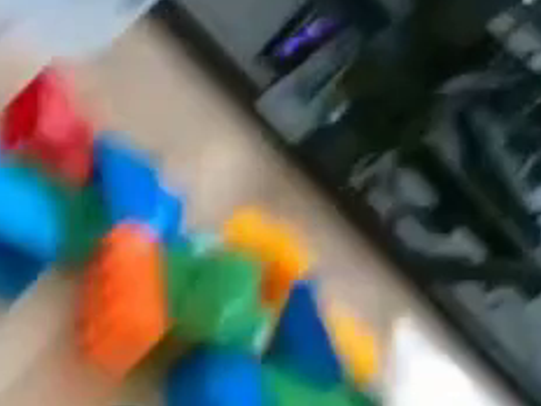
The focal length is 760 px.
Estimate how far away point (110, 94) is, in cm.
49.7
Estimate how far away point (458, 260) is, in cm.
72.6
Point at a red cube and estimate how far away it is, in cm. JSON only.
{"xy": [47, 129], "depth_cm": 34.5}
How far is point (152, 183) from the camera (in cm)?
38.4
